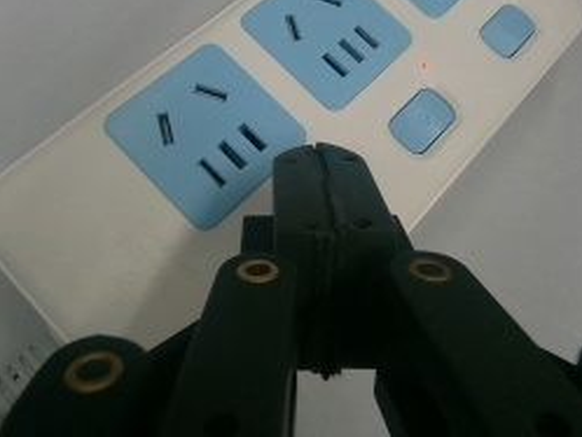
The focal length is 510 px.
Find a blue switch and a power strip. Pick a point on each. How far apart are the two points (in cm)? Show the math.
Blue switch: pixel (421, 120), depth: about 12.5 cm
Power strip: pixel (384, 50), depth: about 13.0 cm
Difference across the image: about 2.0 cm
Depth difference = 13.0 - 12.5 = 0.5 cm
Straight-line distance = sqrt(difference across the image^2 + depth difference^2) = sqrt(2.0^2 + 0.5^2) = 2.1 cm
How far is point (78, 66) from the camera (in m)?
0.147
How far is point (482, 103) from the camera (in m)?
0.131
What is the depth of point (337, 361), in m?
0.078
